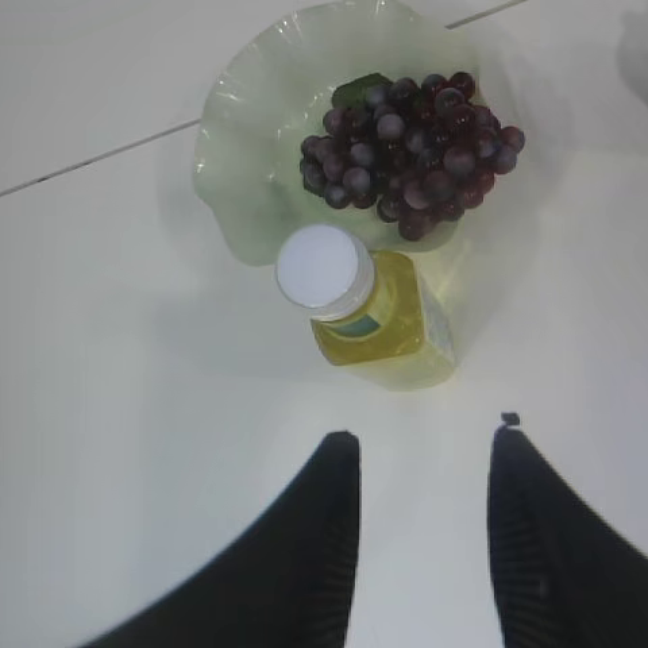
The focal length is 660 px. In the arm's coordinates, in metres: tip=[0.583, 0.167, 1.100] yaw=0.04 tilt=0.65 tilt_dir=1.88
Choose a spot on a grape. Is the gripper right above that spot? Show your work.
Grape: at (447, 97)
Where the gripper would land: (518, 484)
Error right in the image: about -0.032 m
Error up in the image: about 0.233 m
Image right, in the arm's axes = (cos(yaw), sin(yaw)) = (cos(0.04), sin(0.04)) = (0.999, 0.040)
Image up, in the arm's axes = (-sin(yaw), cos(yaw)) = (-0.040, 0.999)
Move = error right * image right + error up * image up = -0.032 * (0.999, 0.040) + 0.233 * (-0.040, 0.999) = (-0.041, 0.231) m
New position = tip + move = (0.583, 0.167) + (-0.041, 0.231) = (0.542, 0.398) m
Length of the move = sqrt((-0.041)^2 + 0.231^2) = 0.235 m
Lined up (within 0.02 m)? 0.235 >= 0.02, so no
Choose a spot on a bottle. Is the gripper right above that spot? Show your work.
Bottle: at (378, 324)
Where the gripper would land: (518, 484)
Error right in the image: about -0.059 m
Error up in the image: about 0.076 m
Image right, in the arm's axes = (cos(yaw), sin(yaw)) = (cos(0.04), sin(0.04)) = (0.999, 0.040)
Image up, in the arm's axes = (-sin(yaw), cos(yaw)) = (-0.040, 0.999)
Move = error right * image right + error up * image up = -0.059 * (0.999, 0.040) + 0.076 * (-0.040, 0.999) = (-0.062, 0.074) m
New position = tip + move = (0.583, 0.167) + (-0.062, 0.074) = (0.521, 0.241) m
Length of the move = sqrt((-0.062)^2 + 0.074^2) = 0.097 m
Lined up (within 0.02 m)? 0.097 >= 0.02, so no
